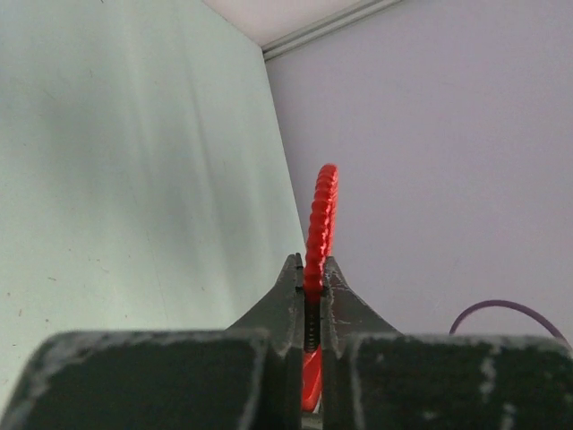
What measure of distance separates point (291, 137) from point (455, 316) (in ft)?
1.743

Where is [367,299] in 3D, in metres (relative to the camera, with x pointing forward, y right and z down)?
(0.834, 0.179, 0.186)

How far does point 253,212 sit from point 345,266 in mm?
278

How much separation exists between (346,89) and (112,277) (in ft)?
2.137

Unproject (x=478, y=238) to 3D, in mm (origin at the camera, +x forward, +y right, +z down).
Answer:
(735, 383, 47)

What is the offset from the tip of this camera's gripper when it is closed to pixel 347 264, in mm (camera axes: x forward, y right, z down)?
(705, 127, 92)

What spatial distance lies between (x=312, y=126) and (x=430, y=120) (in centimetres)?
26.7

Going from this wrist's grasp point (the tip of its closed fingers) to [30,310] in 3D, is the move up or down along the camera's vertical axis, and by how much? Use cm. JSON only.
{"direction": "down", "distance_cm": 6.0}

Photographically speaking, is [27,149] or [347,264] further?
[347,264]

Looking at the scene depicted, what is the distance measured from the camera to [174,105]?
56.7cm

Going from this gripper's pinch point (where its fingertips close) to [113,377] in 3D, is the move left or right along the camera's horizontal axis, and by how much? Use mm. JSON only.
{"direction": "left", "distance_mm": 26}

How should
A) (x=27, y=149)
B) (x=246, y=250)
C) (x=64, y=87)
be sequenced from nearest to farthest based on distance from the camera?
(x=27, y=149), (x=64, y=87), (x=246, y=250)

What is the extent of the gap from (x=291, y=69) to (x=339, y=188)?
0.314m

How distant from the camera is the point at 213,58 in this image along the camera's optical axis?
0.696 meters

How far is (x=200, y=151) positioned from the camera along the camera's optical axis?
1.949ft

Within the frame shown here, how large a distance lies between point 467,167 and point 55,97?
687mm

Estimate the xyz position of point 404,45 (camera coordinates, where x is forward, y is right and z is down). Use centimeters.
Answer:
(80.5, 25.4, -36.4)

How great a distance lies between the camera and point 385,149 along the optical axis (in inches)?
32.31

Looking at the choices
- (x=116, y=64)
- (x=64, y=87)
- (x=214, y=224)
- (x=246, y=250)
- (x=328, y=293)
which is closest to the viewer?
(x=328, y=293)

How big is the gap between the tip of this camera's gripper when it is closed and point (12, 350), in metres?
0.293

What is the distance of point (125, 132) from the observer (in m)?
0.475

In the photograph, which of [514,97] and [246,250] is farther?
[514,97]

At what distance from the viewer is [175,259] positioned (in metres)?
0.497

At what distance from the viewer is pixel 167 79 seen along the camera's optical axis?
22.34 inches

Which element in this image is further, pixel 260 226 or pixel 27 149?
pixel 260 226

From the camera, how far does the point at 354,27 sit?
33.70 inches

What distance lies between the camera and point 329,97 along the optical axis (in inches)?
34.62
